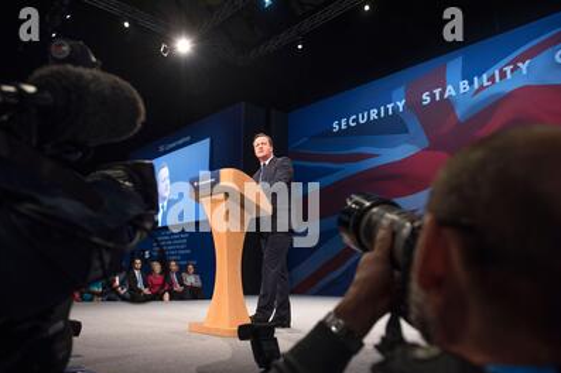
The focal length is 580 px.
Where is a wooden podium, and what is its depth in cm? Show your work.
Pixel: (228, 242)
Edges: (222, 335), (232, 168)
Size in the image = sqrt((232 - 222)^2 + (335 - 168)^2) = 167 px
True size: about 133.6 cm
Depth = focal length * true size / size in the image = 580 * 133.6 / 167 = 464.0 cm
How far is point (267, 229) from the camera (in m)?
5.295
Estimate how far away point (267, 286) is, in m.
5.090
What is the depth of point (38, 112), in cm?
173.1
